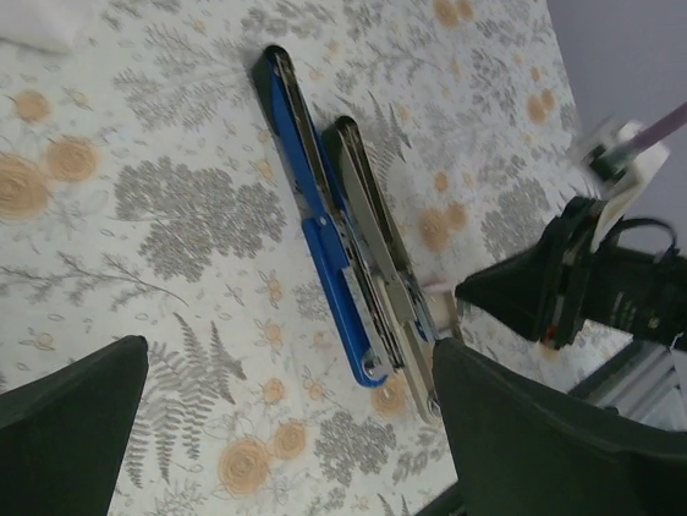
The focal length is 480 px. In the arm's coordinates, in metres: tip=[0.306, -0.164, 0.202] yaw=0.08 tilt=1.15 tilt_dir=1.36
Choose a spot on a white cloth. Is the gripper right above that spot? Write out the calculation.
White cloth: at (49, 17)
Spot straight below the gripper: (130, 359)
Error right in the picture ≈ -0.069 m
Error up in the picture ≈ 0.200 m
Picture right, in the arm's axes = (cos(yaw), sin(yaw)) = (cos(0.08), sin(0.08)) = (0.997, 0.080)
Picture up, in the arm's axes = (-sin(yaw), cos(yaw)) = (-0.080, 0.997)
Move = error right * picture right + error up * picture up = -0.069 * (0.997, 0.080) + 0.200 * (-0.080, 0.997) = (-0.085, 0.194) m
New position = tip + move = (0.306, -0.164) + (-0.085, 0.194) = (0.221, 0.030) m
Distance to move = sqrt((-0.085)^2 + 0.194^2) = 0.212 m
Lined up (within 0.02 m)? 0.212 >= 0.02, so no
